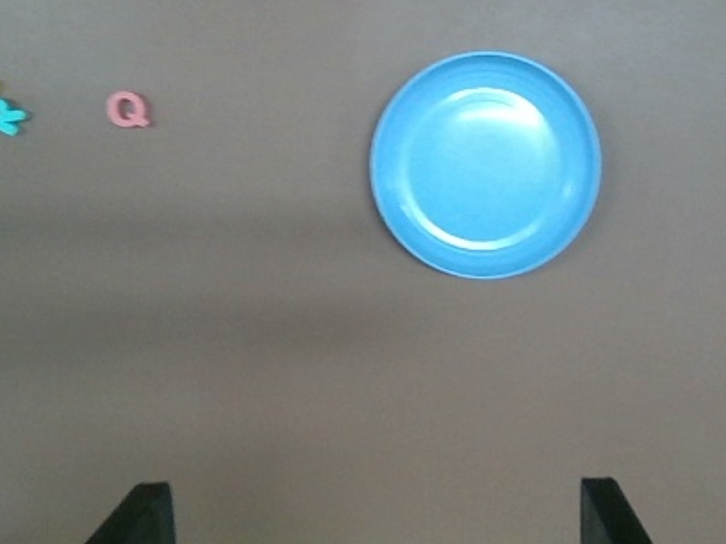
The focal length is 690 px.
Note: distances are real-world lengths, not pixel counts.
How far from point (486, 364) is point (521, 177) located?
18.1 cm

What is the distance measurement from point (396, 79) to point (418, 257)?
0.531 ft

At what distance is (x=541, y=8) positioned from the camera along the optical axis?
574 millimetres

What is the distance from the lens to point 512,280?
63.2 centimetres

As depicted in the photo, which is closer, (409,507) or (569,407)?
(569,407)

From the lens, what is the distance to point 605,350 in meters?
0.638

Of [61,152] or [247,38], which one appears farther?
[61,152]

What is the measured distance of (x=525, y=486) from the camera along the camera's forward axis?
26.71 inches

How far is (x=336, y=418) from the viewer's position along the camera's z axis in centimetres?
68.2

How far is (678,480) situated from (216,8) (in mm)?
621

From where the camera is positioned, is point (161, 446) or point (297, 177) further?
point (161, 446)

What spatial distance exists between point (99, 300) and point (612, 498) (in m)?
0.625

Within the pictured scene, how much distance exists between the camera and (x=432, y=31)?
0.589m

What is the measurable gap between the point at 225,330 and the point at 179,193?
13.6 centimetres

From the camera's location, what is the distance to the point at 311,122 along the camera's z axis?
0.619 metres

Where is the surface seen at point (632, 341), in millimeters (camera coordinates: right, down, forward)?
(254, 66, 633)

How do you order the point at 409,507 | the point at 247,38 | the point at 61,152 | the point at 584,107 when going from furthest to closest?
the point at 409,507
the point at 61,152
the point at 247,38
the point at 584,107

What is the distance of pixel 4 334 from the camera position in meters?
0.700

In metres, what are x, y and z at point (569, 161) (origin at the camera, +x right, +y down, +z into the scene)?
(0.183, -0.098, 0.593)

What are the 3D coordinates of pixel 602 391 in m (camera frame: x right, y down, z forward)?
(0.229, 0.114, 0.648)

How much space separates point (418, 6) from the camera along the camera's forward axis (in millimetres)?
586

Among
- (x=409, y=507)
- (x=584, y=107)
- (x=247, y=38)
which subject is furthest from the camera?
(x=409, y=507)

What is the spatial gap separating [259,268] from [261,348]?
0.079 metres
